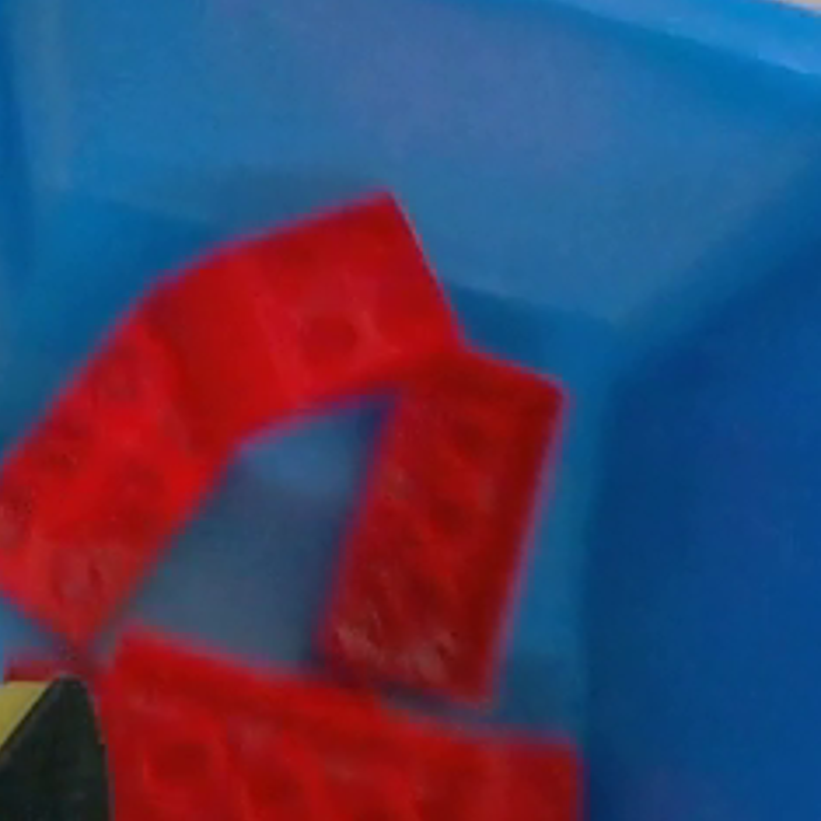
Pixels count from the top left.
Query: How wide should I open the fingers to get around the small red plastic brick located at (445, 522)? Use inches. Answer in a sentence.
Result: The real width of the small red plastic brick located at (445, 522) is roughly 1.3 inches.
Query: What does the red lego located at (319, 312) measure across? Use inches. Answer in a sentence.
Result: The width of the red lego located at (319, 312) is 1.3 inches.
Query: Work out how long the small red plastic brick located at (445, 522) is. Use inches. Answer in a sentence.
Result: The real-world length of the small red plastic brick located at (445, 522) comes to approximately 2.5 inches.
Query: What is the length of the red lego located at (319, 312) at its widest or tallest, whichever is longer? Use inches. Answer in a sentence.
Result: The length of the red lego located at (319, 312) is about 1.9 inches.
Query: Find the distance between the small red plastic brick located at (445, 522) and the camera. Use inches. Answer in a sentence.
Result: The small red plastic brick located at (445, 522) sits 10.2 inches from the camera.
